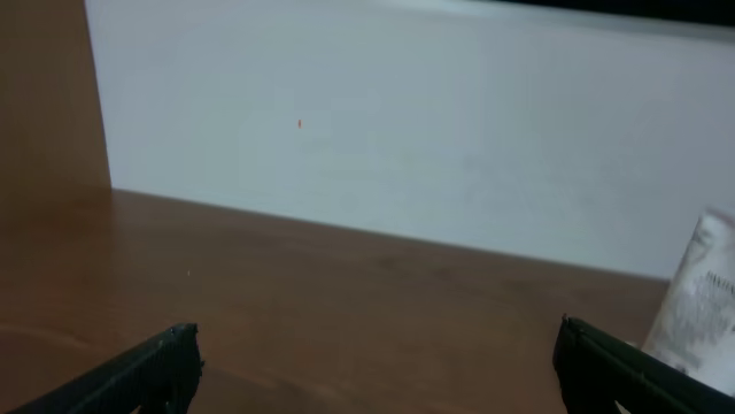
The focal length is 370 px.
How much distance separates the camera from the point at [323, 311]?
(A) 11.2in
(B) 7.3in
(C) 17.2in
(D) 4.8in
(C)
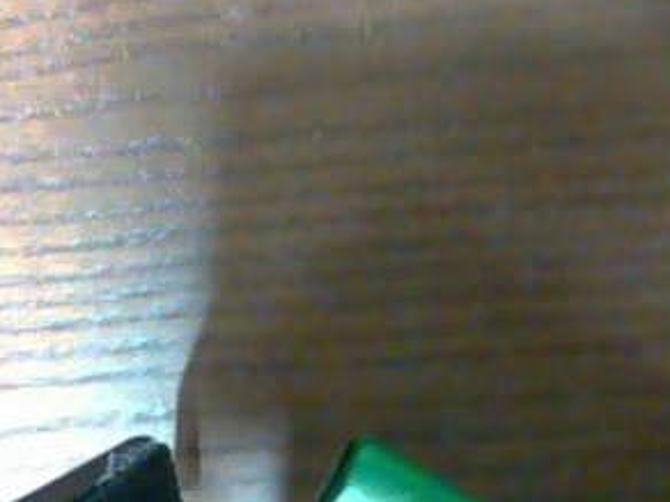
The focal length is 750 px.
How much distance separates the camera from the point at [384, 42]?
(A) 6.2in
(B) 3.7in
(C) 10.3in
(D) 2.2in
(B)
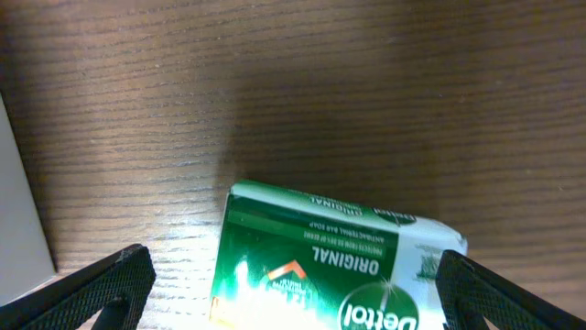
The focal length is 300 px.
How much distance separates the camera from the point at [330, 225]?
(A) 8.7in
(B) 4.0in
(B)
